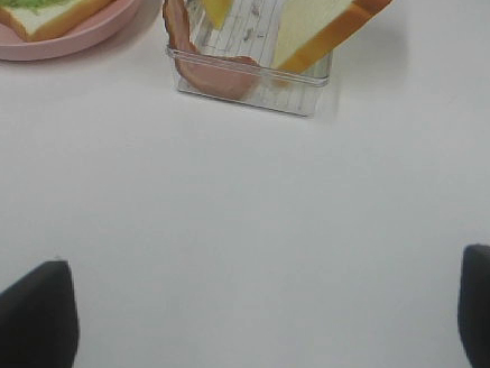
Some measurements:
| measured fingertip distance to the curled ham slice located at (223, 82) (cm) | 36 |
